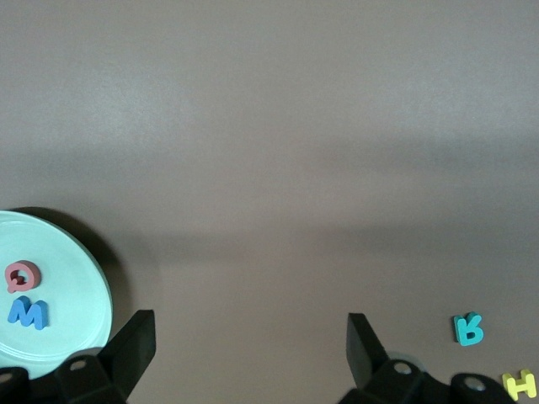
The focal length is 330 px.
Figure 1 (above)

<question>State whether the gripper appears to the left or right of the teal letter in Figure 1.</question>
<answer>left</answer>
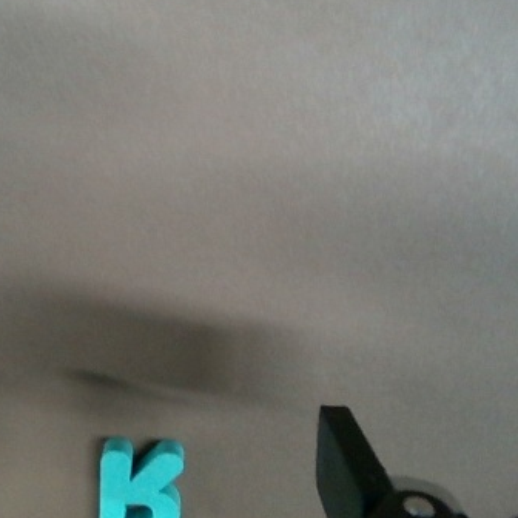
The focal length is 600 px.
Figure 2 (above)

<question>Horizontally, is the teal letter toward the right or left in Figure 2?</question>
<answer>left</answer>
